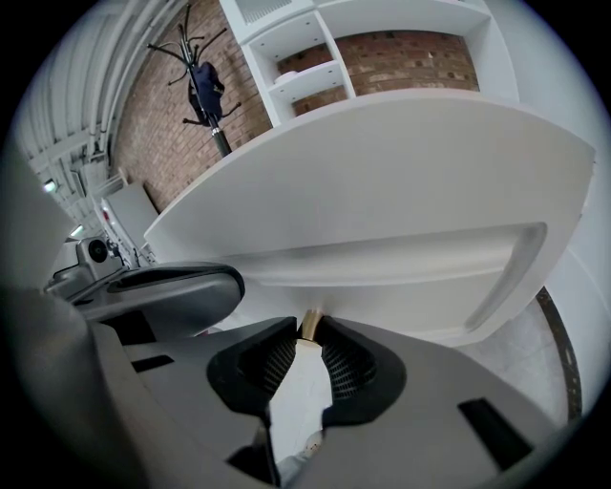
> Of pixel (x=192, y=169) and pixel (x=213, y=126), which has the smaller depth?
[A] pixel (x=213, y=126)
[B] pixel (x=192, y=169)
A
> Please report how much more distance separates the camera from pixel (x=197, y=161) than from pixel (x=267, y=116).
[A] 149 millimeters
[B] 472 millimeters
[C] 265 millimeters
C
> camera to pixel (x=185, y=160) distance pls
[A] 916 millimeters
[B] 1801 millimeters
A
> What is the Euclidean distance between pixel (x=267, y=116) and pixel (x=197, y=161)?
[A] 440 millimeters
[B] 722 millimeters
B
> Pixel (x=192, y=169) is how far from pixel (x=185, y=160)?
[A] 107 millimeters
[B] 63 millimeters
A
